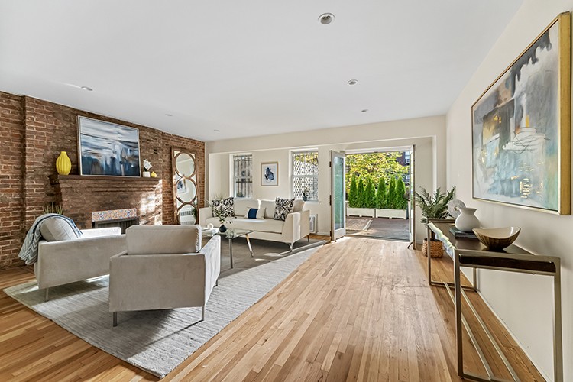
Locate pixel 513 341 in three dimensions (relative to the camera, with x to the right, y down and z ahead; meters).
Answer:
(1.71, 1.13, 1.85)

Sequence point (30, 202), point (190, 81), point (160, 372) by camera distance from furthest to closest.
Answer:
point (30, 202) → point (190, 81) → point (160, 372)

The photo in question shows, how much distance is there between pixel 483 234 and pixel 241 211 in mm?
4882

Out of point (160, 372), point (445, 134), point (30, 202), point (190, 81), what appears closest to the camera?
point (160, 372)

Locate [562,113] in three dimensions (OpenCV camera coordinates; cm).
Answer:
(146, -41, 130)

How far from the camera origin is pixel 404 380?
1.50 m

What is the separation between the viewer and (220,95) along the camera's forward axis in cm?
348

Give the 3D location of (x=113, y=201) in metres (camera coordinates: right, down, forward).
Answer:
(-3.26, 0.19, 4.63)

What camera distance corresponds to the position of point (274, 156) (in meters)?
6.67

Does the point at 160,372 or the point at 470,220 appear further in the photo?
the point at 470,220

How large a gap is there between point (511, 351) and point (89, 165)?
5827 mm

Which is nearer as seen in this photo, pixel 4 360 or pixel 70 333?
pixel 4 360

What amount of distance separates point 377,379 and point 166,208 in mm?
5600

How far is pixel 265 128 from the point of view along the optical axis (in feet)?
17.7

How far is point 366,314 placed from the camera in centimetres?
228

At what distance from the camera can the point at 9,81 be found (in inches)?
120

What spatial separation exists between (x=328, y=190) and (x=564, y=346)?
4.85 meters

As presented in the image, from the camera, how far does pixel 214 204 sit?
5.91 metres

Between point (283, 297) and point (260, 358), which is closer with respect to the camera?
point (260, 358)

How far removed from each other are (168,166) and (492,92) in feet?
19.7

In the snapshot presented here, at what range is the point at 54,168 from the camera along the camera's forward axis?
155 inches

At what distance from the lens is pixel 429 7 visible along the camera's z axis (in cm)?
176

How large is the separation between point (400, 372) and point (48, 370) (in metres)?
2.27
